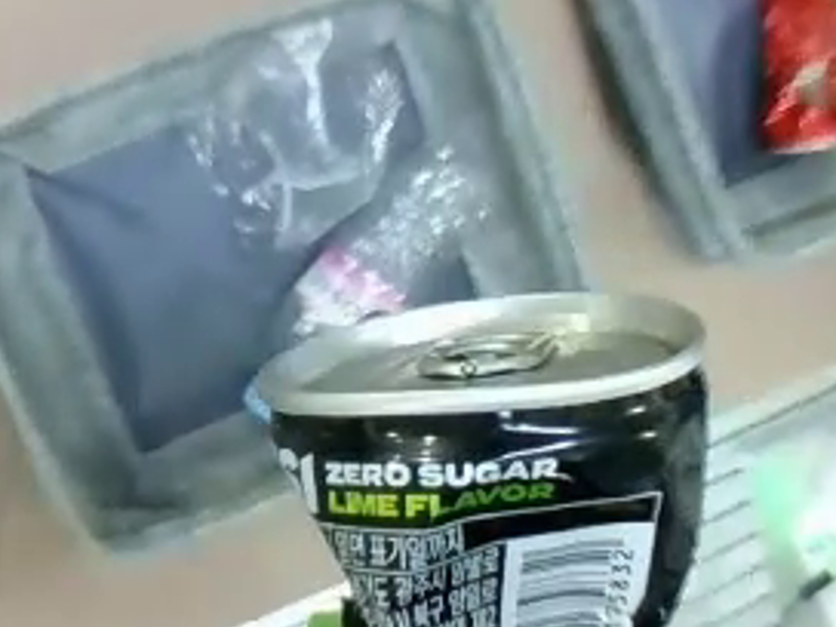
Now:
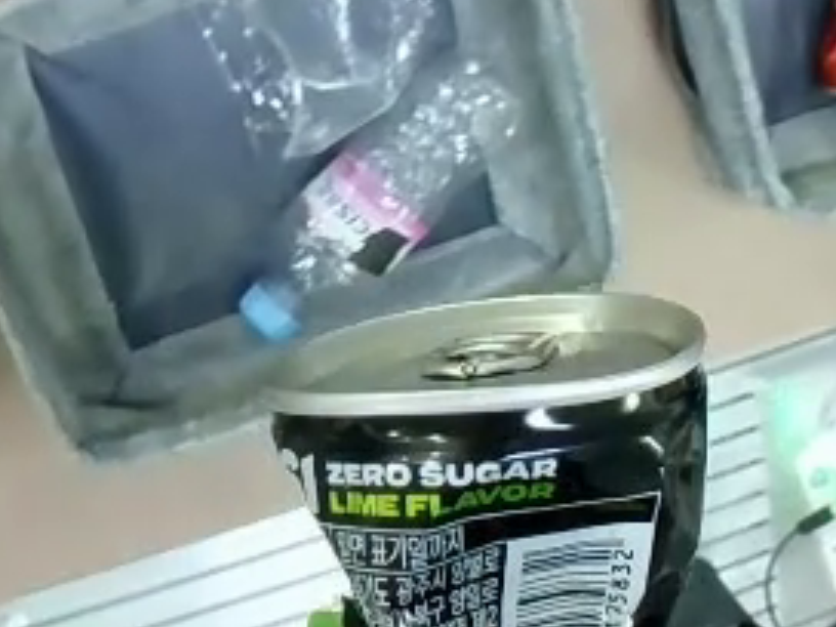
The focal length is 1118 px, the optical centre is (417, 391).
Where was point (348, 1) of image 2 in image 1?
[323, 106]
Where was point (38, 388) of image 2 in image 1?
[57, 483]
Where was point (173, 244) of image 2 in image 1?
[175, 349]
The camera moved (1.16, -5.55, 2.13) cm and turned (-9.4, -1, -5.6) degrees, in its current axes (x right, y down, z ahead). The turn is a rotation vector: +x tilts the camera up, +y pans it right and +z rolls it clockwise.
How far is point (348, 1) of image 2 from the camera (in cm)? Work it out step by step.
Same point in image 1: (323, 106)
Lens distortion: too large to triangulate
Depth by eye ≈ 50.0 cm
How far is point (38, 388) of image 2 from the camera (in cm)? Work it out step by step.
Same point in image 1: (57, 483)
Lens distortion: too large to triangulate
Depth by eye ≈ 49.0 cm
